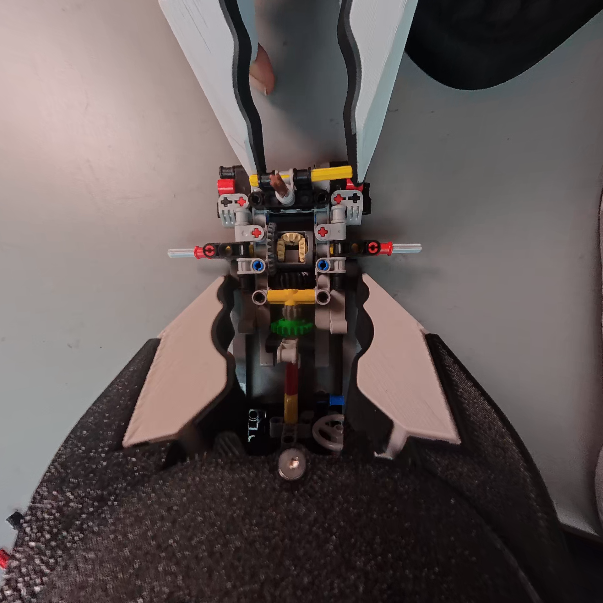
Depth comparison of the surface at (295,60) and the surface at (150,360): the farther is the surface at (295,60).
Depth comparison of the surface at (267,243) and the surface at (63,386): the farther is the surface at (63,386).
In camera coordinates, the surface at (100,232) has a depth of 6.0 inches.
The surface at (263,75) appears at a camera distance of 5.4 inches.
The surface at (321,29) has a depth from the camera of 5.6 inches.
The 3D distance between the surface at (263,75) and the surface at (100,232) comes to 5.1 inches.
